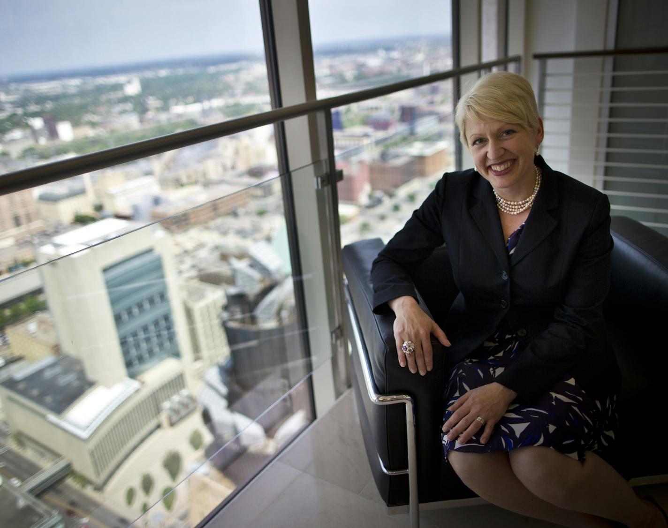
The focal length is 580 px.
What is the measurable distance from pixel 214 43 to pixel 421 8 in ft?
5.98

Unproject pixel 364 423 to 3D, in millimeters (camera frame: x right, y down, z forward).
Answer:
(101, 525, 1890)

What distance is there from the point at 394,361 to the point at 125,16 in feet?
6.01

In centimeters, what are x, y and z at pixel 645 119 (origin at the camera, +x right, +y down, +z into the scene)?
(225, -105, 416)

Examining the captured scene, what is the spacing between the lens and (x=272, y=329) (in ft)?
6.74

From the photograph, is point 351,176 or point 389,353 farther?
point 351,176

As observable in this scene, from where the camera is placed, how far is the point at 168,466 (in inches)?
66.6

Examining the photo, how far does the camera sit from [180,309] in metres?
1.65

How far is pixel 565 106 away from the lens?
184 inches

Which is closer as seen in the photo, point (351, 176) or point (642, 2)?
point (351, 176)

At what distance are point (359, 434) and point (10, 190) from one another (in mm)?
1549

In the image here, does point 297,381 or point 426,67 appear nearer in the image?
point 297,381

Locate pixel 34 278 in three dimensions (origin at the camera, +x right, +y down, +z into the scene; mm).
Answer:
(-635, 30, 1217)

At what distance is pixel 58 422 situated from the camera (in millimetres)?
1317

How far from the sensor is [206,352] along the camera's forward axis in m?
1.76

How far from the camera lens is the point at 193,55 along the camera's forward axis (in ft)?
8.71

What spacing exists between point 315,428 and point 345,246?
2.54 feet

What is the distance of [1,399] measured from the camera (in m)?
1.19

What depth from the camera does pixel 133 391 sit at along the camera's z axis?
1511 millimetres

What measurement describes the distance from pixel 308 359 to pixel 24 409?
1166 millimetres

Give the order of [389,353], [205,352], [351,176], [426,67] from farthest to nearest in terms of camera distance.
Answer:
[426,67], [351,176], [205,352], [389,353]

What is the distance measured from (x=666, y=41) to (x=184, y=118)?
11.3ft

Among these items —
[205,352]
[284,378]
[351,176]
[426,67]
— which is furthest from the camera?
[426,67]
